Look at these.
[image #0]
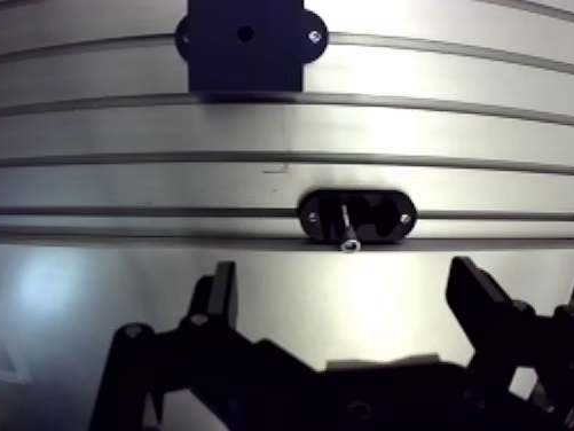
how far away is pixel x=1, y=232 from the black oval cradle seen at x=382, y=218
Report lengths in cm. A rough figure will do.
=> 37cm
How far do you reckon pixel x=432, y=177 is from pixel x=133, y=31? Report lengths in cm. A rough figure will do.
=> 28cm
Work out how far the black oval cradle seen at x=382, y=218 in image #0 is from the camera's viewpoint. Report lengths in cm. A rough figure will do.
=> 37cm
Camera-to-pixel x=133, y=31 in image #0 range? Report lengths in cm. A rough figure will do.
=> 32cm
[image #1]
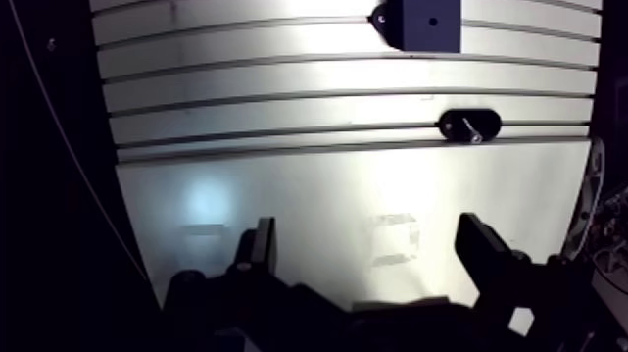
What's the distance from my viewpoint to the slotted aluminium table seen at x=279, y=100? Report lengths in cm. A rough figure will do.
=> 50cm
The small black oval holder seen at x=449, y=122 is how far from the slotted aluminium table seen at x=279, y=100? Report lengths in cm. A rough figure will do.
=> 24cm
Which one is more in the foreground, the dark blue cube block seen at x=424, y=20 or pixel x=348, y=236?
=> the dark blue cube block seen at x=424, y=20
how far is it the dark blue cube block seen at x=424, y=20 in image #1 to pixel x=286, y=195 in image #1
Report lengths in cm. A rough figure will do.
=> 31cm
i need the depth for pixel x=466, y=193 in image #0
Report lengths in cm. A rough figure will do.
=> 38cm
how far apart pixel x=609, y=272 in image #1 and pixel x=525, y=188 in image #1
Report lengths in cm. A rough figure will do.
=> 182cm
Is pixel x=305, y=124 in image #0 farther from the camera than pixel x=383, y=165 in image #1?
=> no
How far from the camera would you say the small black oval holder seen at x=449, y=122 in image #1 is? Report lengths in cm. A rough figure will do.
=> 51cm
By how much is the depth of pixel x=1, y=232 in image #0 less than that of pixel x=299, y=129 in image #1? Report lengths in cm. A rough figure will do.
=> 14cm
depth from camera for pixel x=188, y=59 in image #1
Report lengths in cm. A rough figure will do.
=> 46cm
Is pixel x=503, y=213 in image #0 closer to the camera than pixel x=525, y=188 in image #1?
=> yes
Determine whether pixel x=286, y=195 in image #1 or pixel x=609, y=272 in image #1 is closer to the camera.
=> pixel x=286, y=195 in image #1
